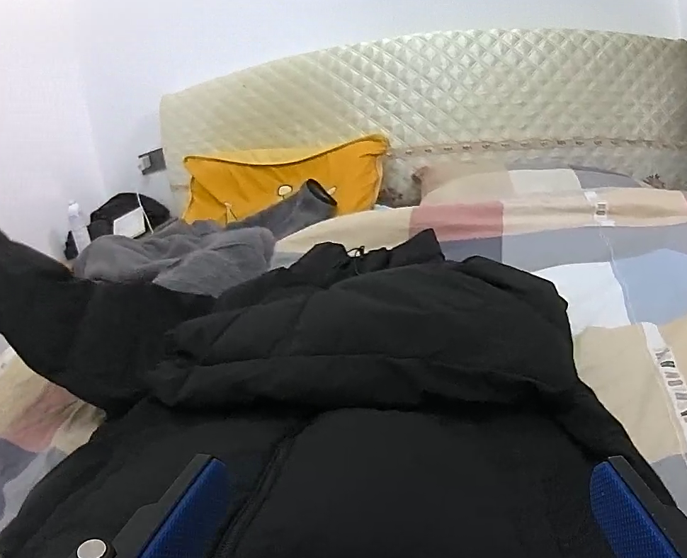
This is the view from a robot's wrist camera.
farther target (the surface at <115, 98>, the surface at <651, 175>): the surface at <115, 98>
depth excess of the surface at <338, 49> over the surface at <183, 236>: 20cm
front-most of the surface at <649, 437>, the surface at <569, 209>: the surface at <649, 437>
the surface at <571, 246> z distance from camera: 67cm
